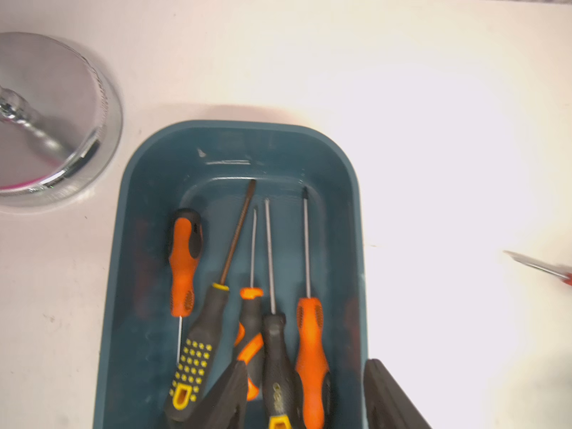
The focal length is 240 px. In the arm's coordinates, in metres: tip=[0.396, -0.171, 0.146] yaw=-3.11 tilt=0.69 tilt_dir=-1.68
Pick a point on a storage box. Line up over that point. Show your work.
Storage box: at (138, 229)
Going straight down, the gripper lands at: (277, 322)
Error right in the image ≈ -0.102 m
Error up in the image ≈ 0.065 m
Image right, in the arm's axes = (cos(yaw), sin(yaw)) = (cos(-3.11), sin(-3.11)) = (-1.000, -0.032)
Image up, in the arm's axes = (-sin(yaw), cos(yaw)) = (0.032, -1.000)
Move = error right × image right + error up × image up = -0.102 × (-1.000, -0.032) + 0.065 × (0.032, -1.000) = (0.104, -0.062) m
New position = tip + move = (0.396, -0.171) + (0.104, -0.062) = (0.500, -0.233) m
Distance to move = √(0.104² + (-0.062)²) = 0.121 m
Lined up to begin with (within 0.02 m)? 0.121 ≥ 0.02, so no
